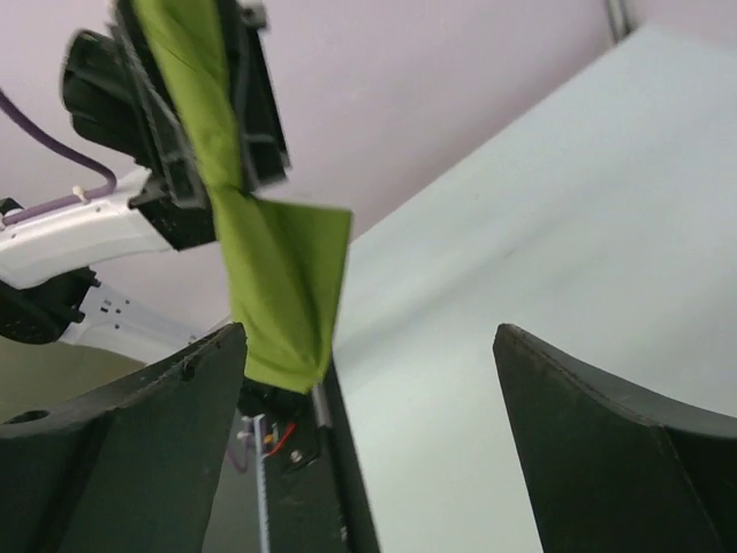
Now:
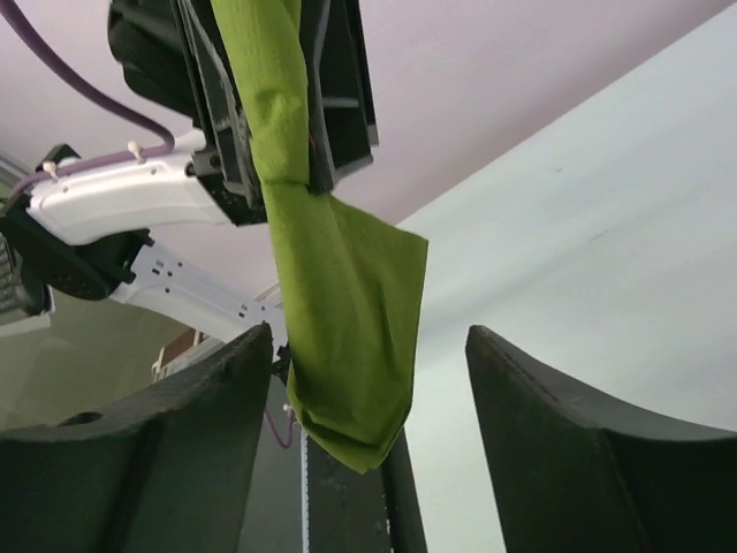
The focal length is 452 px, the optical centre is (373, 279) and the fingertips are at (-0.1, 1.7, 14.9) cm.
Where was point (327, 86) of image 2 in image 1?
[250, 128]
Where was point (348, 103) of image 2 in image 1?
[265, 138]
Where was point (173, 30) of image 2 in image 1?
[121, 86]
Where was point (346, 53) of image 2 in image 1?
[261, 105]
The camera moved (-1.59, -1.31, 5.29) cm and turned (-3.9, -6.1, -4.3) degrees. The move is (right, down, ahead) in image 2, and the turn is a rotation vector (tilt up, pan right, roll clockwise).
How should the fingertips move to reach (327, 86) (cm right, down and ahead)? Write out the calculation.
Same point in image 1: (250, 128)
Lens distortion: too large to triangulate
Depth: about 17.1 cm
Right of the camera = (x - centre x) * depth / focal length = (327 - 373) * 17.1 / 452 = -1.7 cm
Down from the camera = (y - centre y) * depth / focal length = (86 - 279) * 17.1 / 452 = -7.3 cm
From the fingertips = (right, down, depth) - fingertips = (-1.7, -7.3, 17.1) - (-0.1, 1.7, 14.9) = (-1.6, -9.0, 2.2) cm
Between the fingers? no
